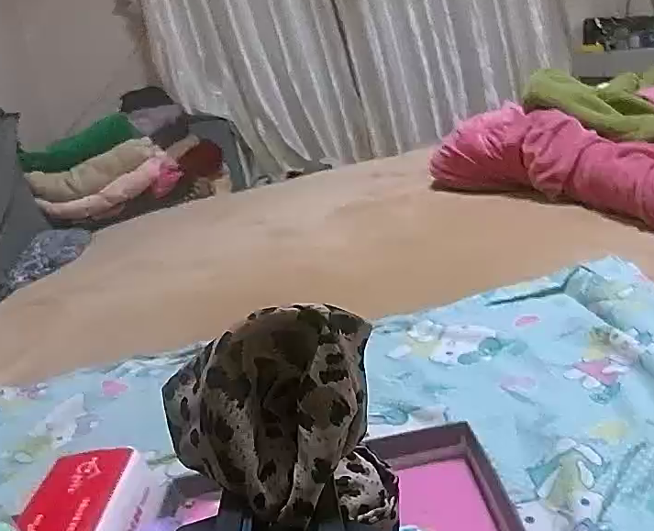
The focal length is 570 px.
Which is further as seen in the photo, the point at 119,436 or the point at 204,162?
the point at 204,162

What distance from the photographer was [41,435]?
55.1 centimetres

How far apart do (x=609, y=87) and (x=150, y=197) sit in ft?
5.030

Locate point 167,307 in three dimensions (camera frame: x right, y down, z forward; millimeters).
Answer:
(-255, 65, 883)

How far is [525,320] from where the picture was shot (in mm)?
585

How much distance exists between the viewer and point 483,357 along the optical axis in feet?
1.742

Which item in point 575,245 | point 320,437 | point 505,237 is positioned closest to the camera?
point 320,437

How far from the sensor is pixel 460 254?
82.5 centimetres

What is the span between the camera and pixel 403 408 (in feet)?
1.567

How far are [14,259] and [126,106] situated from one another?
4.583ft

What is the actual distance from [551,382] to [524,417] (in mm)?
58

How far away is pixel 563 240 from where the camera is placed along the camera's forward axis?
0.781 m

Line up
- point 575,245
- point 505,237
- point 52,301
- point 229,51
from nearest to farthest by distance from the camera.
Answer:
point 575,245
point 505,237
point 52,301
point 229,51

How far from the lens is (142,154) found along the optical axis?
1958 mm

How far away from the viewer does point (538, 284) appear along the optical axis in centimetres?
65.0

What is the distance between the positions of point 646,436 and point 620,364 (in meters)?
0.107

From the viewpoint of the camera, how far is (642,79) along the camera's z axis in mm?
1221

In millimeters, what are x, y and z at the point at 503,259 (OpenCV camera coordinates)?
(248, -13, 772)

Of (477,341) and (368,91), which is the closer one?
(477,341)

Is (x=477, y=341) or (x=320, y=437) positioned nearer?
(x=320, y=437)

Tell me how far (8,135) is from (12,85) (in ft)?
2.647

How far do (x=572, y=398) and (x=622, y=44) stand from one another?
9.850 feet

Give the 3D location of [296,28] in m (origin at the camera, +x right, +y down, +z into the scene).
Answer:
(-0.137, -1.219, 2.731)
